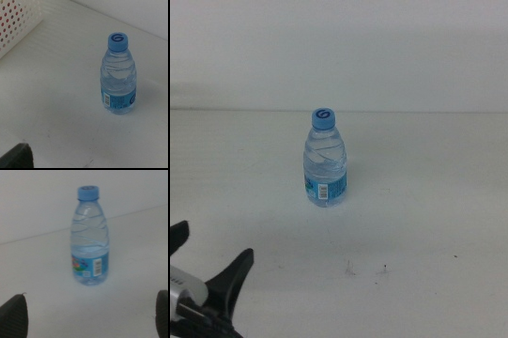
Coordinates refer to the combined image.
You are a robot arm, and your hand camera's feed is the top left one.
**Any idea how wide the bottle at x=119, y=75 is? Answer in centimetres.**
6.1 cm

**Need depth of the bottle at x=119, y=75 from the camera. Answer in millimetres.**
465 mm

